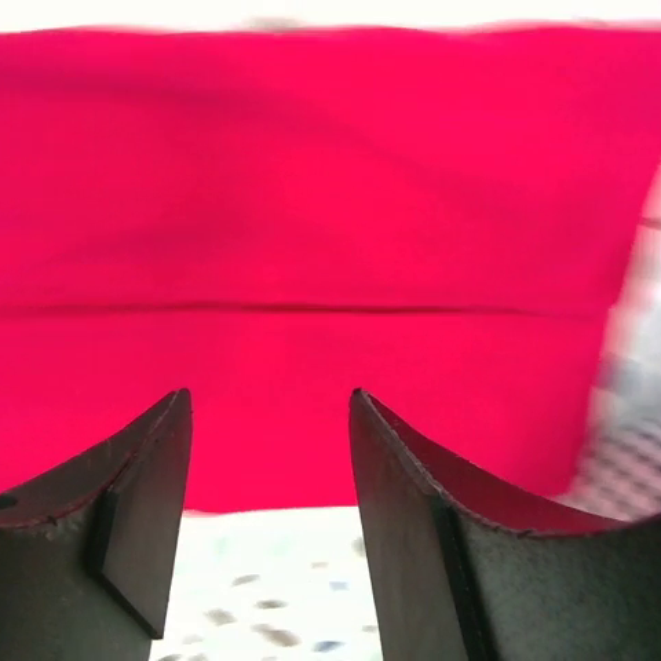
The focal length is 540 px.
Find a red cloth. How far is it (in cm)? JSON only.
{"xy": [84, 223], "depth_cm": 22.9}
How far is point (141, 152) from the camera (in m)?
0.22
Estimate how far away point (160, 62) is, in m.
0.21
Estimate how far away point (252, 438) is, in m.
0.27
